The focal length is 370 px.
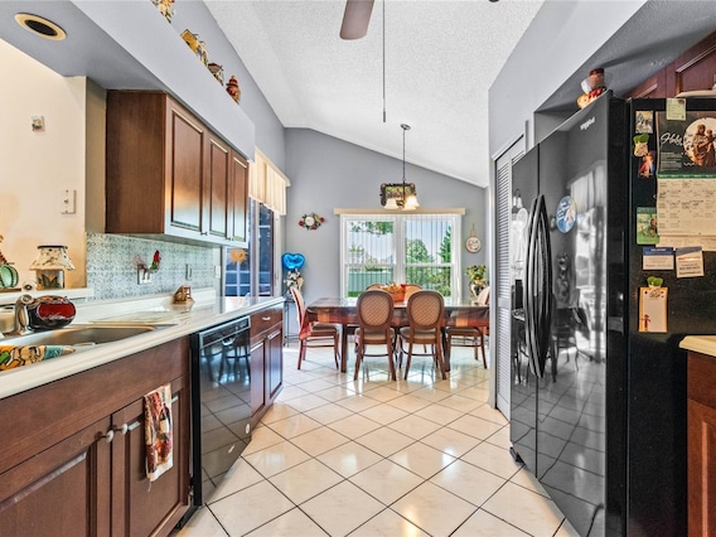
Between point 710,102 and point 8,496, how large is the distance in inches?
90.6

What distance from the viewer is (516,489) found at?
6.08 ft

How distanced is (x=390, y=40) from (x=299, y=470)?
312cm

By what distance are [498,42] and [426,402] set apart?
2803 mm

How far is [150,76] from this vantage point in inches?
73.2

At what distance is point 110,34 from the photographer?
155cm

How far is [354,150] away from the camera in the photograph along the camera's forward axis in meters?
5.90

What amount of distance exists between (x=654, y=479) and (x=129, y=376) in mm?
1823

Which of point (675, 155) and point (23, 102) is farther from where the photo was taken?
point (23, 102)

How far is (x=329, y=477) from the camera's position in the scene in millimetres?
2023

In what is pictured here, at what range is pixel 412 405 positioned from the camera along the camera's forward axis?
3.06m

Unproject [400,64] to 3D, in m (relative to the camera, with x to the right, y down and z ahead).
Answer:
(0.38, -1.79, 3.26)

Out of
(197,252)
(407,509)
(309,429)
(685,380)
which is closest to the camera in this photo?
(685,380)

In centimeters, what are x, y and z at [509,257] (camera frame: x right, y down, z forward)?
(104, -7, 250)

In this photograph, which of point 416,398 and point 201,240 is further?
point 416,398

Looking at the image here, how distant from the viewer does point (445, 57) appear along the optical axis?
114 inches

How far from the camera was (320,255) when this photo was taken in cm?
592

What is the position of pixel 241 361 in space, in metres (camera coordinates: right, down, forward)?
(-0.65, 0.52, 2.12)

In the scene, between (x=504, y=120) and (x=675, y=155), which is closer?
(x=675, y=155)

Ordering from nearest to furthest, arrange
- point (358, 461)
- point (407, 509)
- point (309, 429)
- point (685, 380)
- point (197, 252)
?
point (685, 380) → point (407, 509) → point (358, 461) → point (309, 429) → point (197, 252)

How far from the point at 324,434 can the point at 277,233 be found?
3651 mm

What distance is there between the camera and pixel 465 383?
363 centimetres

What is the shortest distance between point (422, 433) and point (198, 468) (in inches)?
57.4
